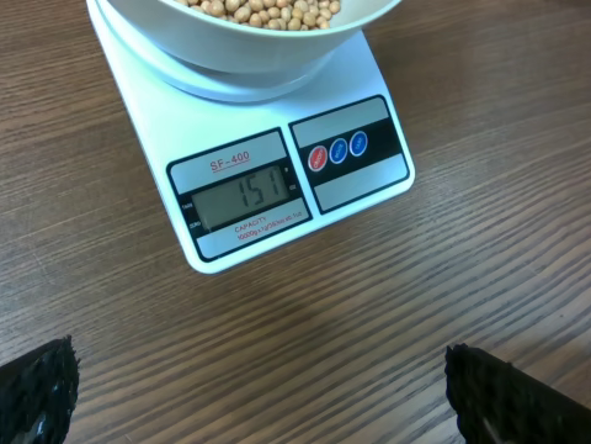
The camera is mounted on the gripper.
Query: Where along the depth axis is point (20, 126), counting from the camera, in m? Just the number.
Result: 0.20
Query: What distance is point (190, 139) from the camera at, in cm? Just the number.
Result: 21
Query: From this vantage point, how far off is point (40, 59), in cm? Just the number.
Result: 21
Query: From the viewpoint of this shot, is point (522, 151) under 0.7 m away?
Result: Yes
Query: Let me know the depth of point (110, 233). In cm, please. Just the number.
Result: 21
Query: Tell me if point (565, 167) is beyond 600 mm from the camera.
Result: No
